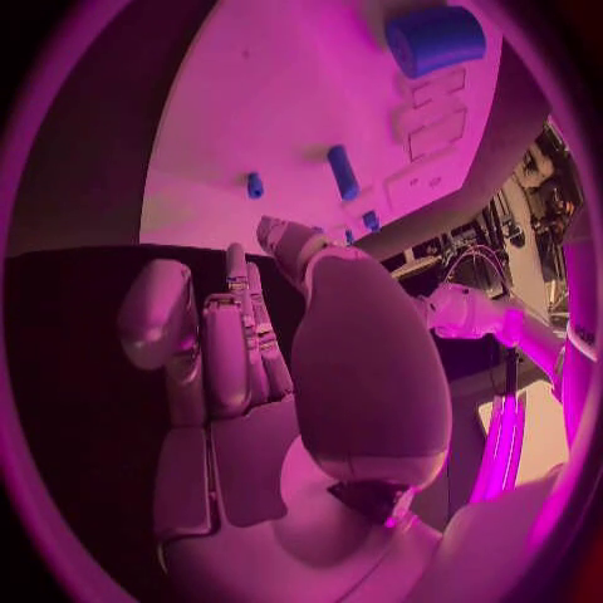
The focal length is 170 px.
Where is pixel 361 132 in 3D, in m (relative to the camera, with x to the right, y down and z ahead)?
(0.057, -0.121, 0.118)

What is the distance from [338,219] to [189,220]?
21.5 centimetres

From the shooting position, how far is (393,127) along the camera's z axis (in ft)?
0.371

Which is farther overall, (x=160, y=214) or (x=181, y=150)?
(x=160, y=214)

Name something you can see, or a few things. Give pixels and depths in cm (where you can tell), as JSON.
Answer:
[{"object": "board", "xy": [289, 114], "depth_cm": 9.4}, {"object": "blue block", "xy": [434, 39]}]

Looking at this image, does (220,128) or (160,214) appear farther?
(160,214)

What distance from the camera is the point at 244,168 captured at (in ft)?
0.412

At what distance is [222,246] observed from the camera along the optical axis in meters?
0.234

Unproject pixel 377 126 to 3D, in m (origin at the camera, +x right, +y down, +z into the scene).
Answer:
(0.072, -0.126, 0.112)

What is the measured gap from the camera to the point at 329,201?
0.210m

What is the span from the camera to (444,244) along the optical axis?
111.4 centimetres

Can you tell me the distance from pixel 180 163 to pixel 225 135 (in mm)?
40

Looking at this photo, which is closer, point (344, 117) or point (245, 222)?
point (344, 117)

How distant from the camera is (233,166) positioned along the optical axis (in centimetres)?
11.9

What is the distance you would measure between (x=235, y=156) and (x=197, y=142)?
0.105ft

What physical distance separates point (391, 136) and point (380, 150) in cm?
1.8

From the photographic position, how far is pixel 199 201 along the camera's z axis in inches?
5.41

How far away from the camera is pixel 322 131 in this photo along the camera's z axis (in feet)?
0.368
